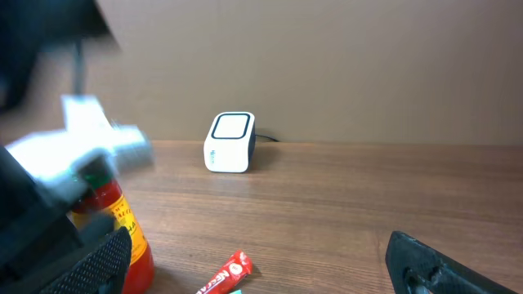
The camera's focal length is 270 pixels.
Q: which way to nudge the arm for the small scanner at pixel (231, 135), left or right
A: left
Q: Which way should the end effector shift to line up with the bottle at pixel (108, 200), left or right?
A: left
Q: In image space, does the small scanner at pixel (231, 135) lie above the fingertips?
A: yes
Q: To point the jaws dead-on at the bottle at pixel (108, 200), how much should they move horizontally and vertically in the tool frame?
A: 14 cm left / 8 cm down
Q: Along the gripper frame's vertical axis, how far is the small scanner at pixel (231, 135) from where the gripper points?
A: 13 cm down
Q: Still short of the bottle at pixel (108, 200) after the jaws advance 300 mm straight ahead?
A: no
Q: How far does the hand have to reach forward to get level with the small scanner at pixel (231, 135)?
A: 42 cm
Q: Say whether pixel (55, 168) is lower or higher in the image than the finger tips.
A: higher
